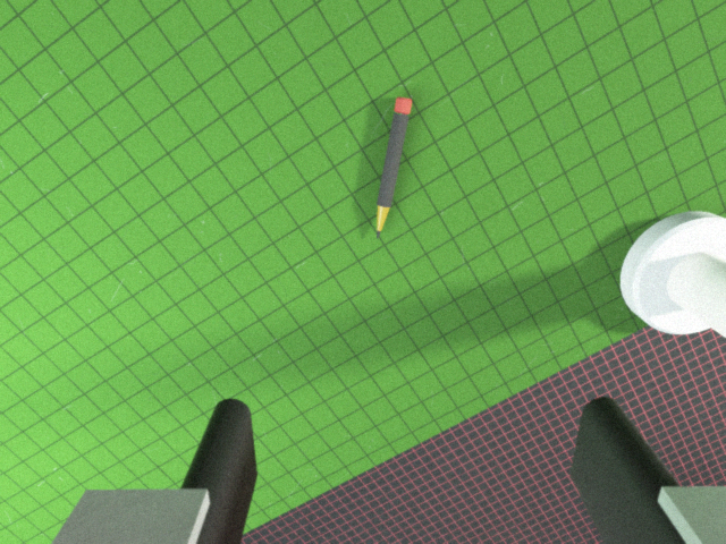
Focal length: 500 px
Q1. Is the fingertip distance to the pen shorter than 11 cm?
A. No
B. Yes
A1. A

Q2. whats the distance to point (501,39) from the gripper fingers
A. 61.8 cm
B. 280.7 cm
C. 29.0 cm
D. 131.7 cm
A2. C

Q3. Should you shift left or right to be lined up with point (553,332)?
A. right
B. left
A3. A

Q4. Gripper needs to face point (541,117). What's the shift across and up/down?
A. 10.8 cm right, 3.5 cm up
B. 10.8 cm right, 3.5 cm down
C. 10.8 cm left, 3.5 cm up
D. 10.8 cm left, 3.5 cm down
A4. A

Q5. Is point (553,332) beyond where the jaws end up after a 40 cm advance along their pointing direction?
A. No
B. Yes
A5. A

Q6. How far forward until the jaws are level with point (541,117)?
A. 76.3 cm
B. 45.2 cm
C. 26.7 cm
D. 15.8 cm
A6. C

